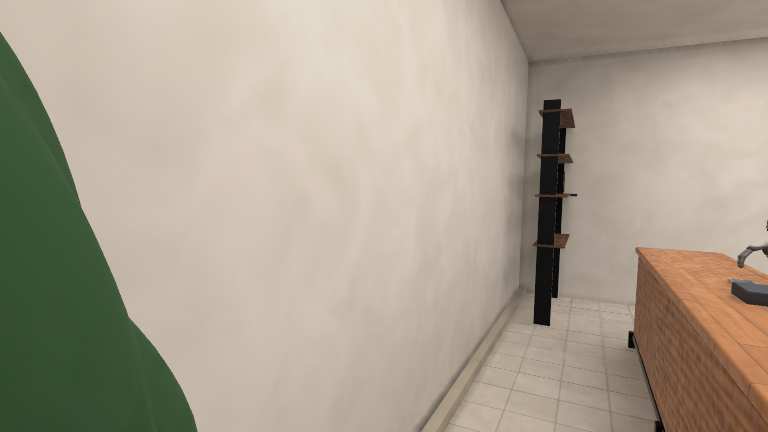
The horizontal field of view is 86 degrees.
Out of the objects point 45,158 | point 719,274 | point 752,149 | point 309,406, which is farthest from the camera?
point 752,149

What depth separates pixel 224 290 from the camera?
3.232 ft

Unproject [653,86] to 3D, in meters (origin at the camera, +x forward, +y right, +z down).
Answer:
(4.773, 3.093, -1.486)

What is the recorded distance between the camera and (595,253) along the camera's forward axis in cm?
513.3

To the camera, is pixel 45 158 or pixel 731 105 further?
pixel 731 105

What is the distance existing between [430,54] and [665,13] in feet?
9.971

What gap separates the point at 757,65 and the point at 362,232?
514.2cm

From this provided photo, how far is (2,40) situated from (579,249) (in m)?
5.673

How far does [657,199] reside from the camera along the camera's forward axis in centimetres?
481.8

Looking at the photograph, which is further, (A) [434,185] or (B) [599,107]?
(B) [599,107]

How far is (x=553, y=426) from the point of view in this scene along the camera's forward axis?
2.424 metres

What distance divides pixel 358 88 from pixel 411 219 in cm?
74.0

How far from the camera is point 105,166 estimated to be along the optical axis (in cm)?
72.9

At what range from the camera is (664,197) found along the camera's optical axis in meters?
4.787

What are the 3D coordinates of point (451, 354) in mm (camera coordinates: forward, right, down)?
(2776, 451, 924)

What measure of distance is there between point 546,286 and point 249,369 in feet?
12.105

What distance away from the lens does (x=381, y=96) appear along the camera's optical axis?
5.473ft

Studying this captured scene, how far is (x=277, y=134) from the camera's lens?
3.691ft

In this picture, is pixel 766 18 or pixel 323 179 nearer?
pixel 323 179

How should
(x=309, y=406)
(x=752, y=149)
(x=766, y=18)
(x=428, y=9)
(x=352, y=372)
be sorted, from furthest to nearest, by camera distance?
(x=752, y=149) > (x=766, y=18) > (x=428, y=9) > (x=352, y=372) > (x=309, y=406)

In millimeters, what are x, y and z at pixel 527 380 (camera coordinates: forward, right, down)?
(2998, 1035, 1186)

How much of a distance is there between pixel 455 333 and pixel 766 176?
13.293 feet

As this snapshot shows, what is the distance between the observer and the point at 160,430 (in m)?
0.283
